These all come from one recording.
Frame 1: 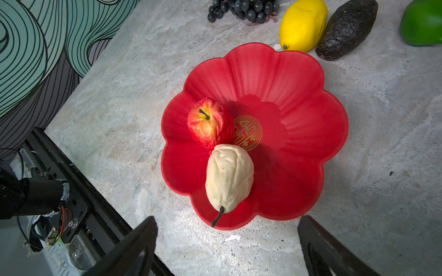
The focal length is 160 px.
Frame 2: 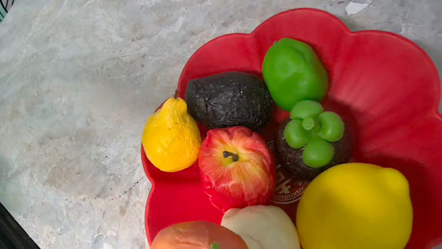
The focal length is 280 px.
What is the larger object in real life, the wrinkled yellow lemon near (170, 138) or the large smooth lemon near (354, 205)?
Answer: the large smooth lemon
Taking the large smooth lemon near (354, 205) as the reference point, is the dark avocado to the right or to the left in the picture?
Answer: left
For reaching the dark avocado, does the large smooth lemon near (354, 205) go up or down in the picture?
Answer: up
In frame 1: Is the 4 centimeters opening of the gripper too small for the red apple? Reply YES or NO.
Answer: YES
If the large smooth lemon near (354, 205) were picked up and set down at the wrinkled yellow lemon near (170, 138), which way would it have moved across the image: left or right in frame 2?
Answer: left
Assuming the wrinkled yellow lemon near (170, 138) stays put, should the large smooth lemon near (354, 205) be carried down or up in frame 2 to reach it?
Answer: up
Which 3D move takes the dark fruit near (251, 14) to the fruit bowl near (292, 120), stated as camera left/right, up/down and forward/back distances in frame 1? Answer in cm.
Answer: right by 5.1 centimeters, then down by 20.3 centimeters, then back by 7.5 centimeters
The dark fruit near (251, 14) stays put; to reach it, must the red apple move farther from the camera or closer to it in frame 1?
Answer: farther
